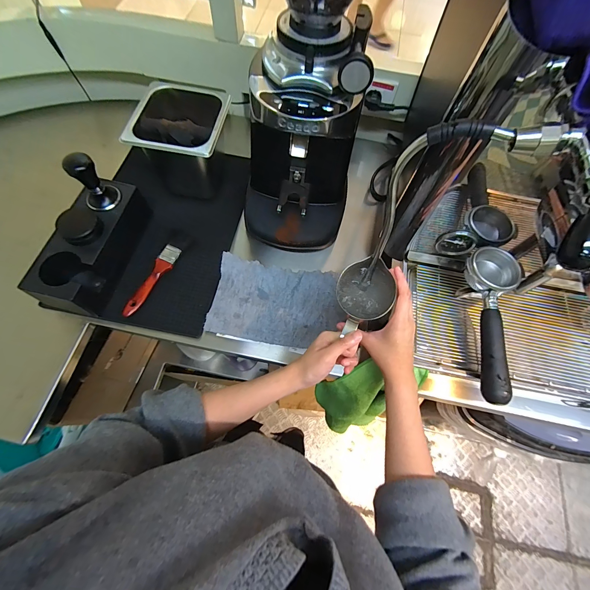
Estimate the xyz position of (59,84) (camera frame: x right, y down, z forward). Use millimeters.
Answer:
(-602, -540, 748)

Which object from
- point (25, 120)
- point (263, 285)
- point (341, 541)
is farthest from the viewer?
point (25, 120)

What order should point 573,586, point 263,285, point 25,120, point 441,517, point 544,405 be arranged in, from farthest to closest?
point 573,586, point 25,120, point 544,405, point 263,285, point 441,517

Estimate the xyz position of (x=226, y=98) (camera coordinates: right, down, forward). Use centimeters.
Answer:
(-13.2, -37.8, 56.3)

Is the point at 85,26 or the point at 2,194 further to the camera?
the point at 2,194

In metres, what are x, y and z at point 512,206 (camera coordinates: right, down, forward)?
(0.443, -0.180, 0.595)

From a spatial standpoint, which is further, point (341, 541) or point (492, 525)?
point (492, 525)

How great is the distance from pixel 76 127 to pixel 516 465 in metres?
1.970

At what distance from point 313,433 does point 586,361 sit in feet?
3.237

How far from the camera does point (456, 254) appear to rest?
438 mm

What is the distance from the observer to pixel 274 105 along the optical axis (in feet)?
1.358

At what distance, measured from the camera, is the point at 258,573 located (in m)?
0.163

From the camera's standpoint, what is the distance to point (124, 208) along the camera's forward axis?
0.536 meters

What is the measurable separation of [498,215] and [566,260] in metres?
0.258

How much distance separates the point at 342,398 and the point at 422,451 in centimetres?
24.0

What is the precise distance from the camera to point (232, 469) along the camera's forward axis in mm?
233

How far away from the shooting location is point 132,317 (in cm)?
53.2

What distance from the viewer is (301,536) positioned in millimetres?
215

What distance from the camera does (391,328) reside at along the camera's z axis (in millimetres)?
378

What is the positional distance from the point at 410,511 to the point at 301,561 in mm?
170

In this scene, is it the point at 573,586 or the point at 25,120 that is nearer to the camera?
the point at 25,120

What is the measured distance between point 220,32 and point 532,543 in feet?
6.107

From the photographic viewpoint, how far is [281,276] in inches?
22.37
